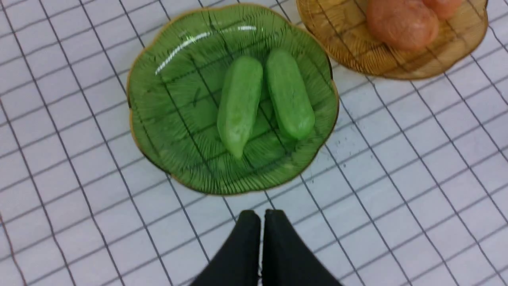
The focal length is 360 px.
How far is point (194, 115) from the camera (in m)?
0.450
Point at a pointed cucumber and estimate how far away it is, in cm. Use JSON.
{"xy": [242, 85], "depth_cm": 41.8}
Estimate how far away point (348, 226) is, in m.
0.432
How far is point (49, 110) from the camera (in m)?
0.451
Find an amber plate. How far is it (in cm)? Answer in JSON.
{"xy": [332, 17], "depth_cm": 49.8}
